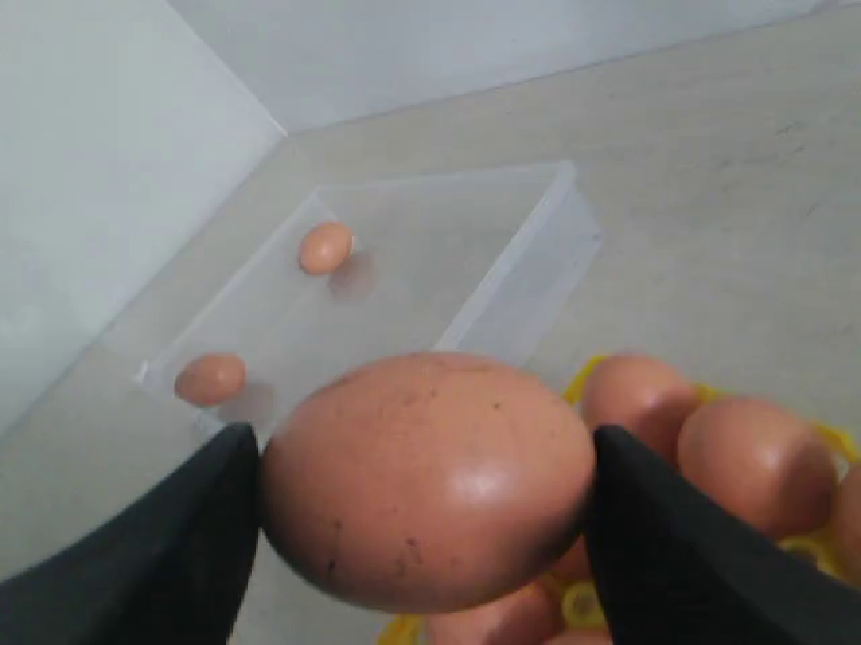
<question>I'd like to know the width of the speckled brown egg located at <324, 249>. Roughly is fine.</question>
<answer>4 centimetres</answer>
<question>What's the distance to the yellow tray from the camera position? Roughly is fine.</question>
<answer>22 centimetres</answer>
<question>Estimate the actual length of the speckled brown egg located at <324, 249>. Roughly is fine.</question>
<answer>6 centimetres</answer>
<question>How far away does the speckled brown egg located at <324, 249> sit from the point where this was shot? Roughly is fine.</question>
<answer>58 centimetres</answer>
